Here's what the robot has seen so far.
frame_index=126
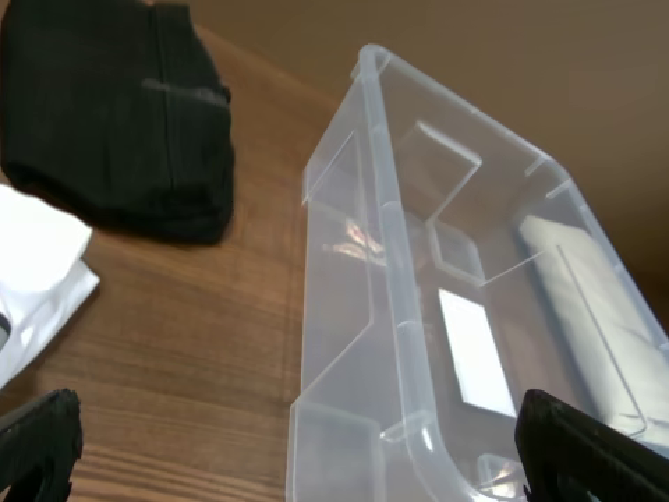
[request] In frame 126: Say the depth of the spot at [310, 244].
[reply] 39.3 cm.
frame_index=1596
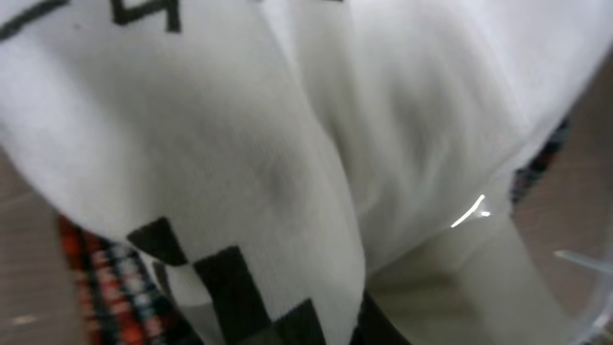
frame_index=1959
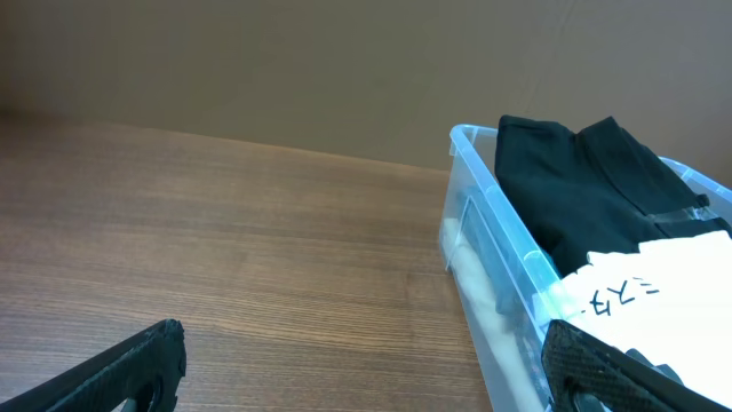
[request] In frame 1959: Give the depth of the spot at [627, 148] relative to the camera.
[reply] 36.2 cm.
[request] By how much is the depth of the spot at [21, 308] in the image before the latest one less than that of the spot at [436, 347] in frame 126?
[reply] 25.8 cm.
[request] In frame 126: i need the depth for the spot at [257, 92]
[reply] 51.9 cm.
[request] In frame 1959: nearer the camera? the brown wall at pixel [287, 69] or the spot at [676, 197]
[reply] The spot at [676, 197].
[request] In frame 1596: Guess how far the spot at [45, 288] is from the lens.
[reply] 16.3 cm.
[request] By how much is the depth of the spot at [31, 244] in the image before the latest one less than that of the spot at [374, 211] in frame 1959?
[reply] 33.0 cm.
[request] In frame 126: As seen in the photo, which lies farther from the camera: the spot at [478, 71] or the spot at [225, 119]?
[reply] The spot at [478, 71].
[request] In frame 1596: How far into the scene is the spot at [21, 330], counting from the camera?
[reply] 16.1 cm.
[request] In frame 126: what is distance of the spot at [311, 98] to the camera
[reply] 58.7 cm.
